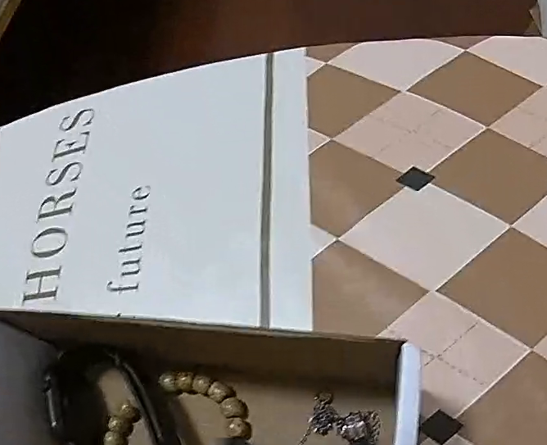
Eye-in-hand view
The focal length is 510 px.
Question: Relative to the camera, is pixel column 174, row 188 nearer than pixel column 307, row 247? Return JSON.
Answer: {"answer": false}

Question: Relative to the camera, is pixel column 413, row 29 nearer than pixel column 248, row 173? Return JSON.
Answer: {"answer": false}

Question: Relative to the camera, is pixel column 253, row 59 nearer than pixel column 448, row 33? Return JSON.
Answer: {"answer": true}

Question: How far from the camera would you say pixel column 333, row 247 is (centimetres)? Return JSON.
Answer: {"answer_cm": 24.1}

